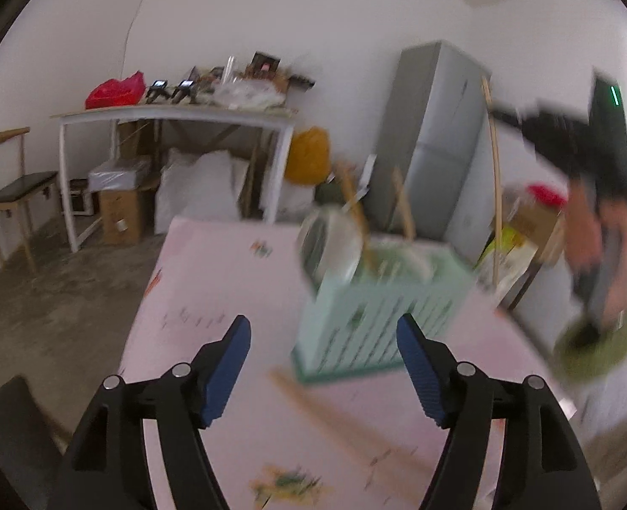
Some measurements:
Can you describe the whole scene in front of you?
A pale pink table with faded printed designs stands in front of me, with a mint green slatted basket of utensils on it. Behind it are a white table piled with odds and ends, some boxes and bags, a chair on the left and a tall grey cabinet or fridge that looks tilted. On the right, a blurry hand is holding a dark device with a small green light.
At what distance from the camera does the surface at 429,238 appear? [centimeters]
206.5
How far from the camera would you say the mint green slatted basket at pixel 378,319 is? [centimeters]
22.4
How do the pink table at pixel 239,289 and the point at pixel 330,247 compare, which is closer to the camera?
point at pixel 330,247
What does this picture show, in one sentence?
My two black gripper fingers are over a pale pink table, facing a mint green basket that holds some utensils, in a cluttered room.
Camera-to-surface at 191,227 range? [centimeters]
47.6
